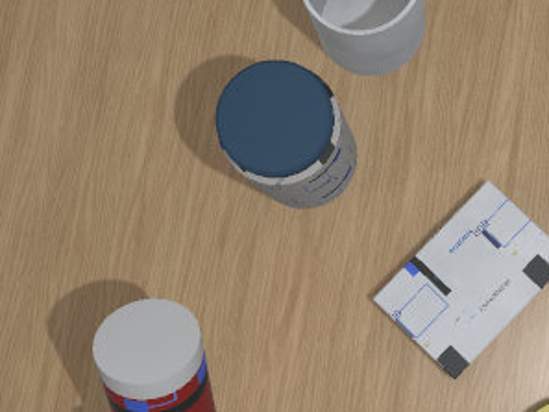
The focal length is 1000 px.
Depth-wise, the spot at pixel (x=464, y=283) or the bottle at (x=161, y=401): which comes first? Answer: the bottle at (x=161, y=401)
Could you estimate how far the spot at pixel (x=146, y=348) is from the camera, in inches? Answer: about 23 inches
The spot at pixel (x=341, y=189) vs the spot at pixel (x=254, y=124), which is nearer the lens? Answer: the spot at pixel (x=254, y=124)
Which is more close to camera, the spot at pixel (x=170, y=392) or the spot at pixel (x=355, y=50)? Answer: the spot at pixel (x=170, y=392)
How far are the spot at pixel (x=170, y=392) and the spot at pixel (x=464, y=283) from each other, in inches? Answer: about 9 inches
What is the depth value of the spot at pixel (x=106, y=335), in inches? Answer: about 23 inches
